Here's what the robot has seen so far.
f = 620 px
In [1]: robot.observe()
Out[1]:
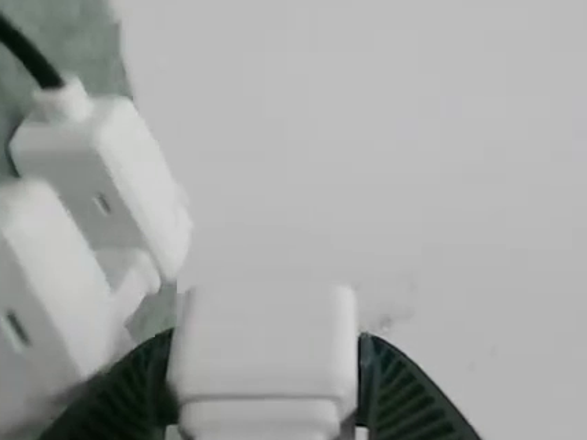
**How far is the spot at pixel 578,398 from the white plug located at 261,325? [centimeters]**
about 22.3 cm

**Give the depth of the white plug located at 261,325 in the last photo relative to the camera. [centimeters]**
about 11.1 cm

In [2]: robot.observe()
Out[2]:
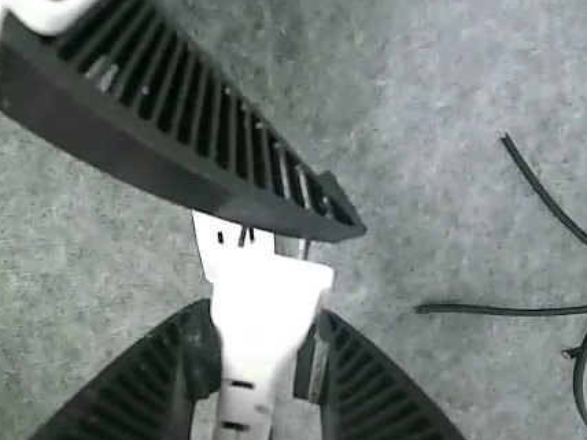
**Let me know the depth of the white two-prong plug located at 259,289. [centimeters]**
about 12.2 cm

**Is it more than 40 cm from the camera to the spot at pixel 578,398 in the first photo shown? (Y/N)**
N

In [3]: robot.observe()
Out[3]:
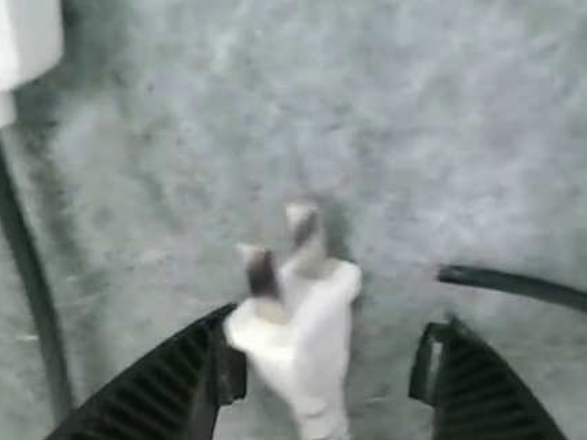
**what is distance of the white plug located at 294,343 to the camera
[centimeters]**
about 10.3 cm

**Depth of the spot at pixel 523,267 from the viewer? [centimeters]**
about 10.9 cm

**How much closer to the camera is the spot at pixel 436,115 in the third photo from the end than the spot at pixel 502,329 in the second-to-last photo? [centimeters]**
5.5 cm

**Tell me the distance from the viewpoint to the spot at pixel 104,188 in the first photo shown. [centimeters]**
about 14.2 cm

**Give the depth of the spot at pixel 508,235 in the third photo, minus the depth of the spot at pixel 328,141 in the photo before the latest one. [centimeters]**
-14.4 cm

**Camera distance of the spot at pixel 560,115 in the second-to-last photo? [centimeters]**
about 26.7 cm

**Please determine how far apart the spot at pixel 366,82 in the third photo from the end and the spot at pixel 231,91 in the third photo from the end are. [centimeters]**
about 5.1 cm

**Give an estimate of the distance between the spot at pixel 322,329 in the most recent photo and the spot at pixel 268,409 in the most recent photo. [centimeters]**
about 3.3 cm

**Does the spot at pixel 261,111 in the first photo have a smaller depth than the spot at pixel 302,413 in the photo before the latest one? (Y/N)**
Y

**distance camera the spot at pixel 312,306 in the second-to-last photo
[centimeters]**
about 12.3 cm

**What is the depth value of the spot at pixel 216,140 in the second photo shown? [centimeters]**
about 9.6 cm

